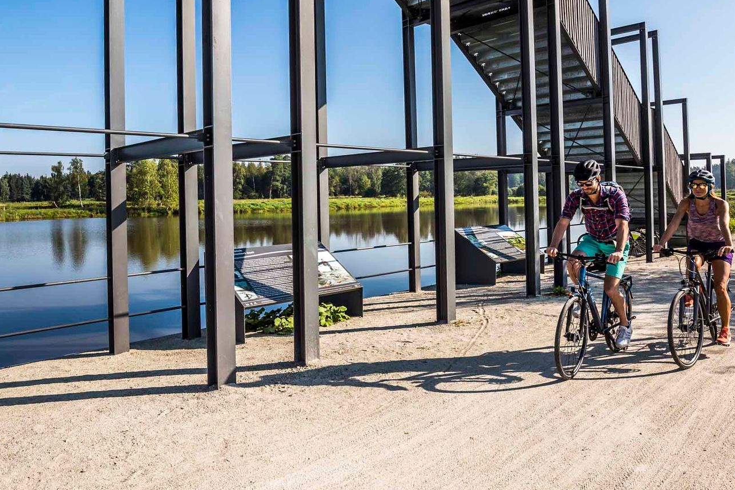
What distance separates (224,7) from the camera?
5.11m

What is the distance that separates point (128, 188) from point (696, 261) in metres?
6.22

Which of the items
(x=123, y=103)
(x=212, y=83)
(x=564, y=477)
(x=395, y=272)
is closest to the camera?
(x=564, y=477)

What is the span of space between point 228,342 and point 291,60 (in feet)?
9.08

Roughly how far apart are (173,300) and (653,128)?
549 inches

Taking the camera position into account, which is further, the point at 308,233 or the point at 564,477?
the point at 308,233

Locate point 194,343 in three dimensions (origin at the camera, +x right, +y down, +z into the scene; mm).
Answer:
(-2131, 1205, 7115)

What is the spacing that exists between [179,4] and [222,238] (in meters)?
3.31

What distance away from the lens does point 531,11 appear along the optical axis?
34.2 feet

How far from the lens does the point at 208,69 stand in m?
5.11

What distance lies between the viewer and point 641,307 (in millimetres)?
8975

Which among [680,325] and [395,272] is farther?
[395,272]

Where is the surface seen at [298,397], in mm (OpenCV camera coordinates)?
(-590, 1283, 4941)

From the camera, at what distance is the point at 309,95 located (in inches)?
232

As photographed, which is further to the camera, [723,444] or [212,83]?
[212,83]

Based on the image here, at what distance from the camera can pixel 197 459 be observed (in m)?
3.66

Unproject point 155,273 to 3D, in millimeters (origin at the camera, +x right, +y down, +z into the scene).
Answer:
(-2476, 336, 6751)

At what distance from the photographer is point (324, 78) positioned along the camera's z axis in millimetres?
9836

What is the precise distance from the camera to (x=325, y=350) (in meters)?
6.61

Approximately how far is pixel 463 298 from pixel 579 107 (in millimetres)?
7048

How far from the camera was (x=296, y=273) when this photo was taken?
19.5 feet

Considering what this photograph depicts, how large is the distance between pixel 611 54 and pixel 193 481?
1370 centimetres

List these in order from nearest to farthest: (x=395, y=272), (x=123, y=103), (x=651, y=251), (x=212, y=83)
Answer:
(x=212, y=83) → (x=123, y=103) → (x=395, y=272) → (x=651, y=251)
